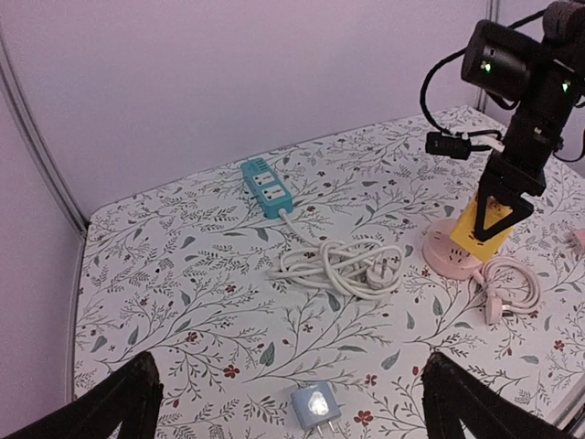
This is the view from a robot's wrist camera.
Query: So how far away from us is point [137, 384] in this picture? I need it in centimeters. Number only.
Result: 7.7
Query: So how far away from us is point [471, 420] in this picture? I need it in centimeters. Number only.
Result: 6.0
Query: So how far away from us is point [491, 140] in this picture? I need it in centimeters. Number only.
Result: 27.6
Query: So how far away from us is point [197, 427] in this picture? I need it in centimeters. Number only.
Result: 28.5
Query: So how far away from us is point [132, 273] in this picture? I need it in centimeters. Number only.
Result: 46.8
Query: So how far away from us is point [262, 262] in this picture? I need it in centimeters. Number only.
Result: 46.5
